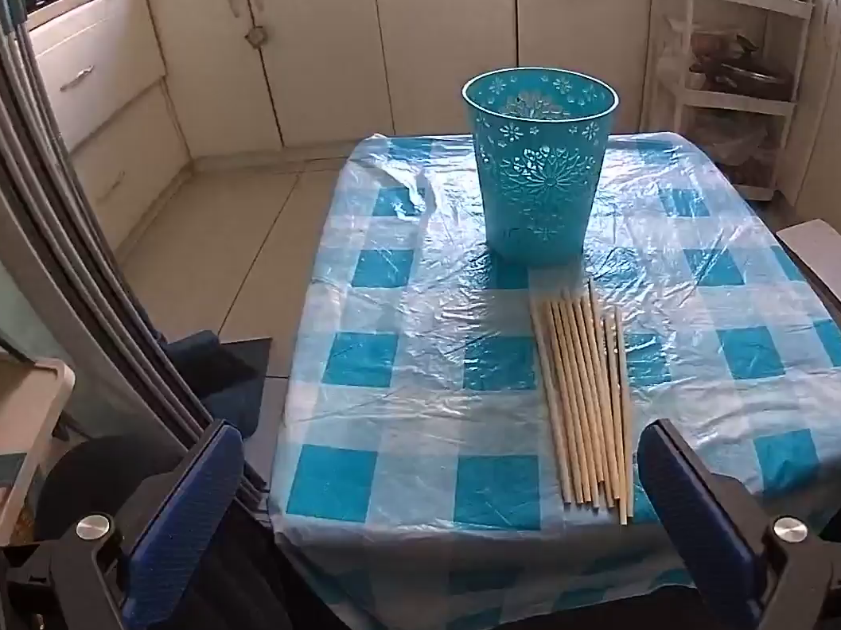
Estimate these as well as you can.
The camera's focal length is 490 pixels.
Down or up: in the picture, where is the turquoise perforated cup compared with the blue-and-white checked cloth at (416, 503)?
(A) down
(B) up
B
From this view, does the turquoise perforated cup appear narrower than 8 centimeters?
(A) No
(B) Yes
A
